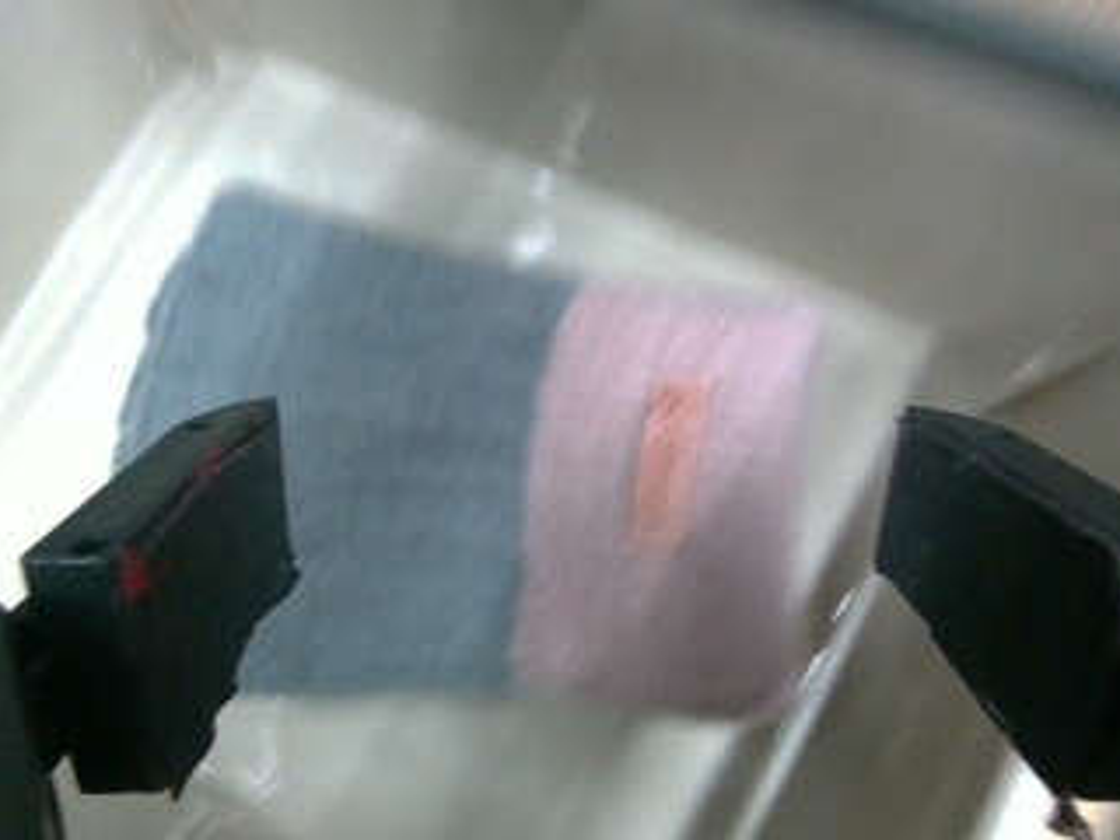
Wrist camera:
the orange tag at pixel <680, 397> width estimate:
1.3 centimeters
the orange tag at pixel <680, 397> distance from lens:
17.8 centimeters
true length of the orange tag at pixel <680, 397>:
3.9 centimeters
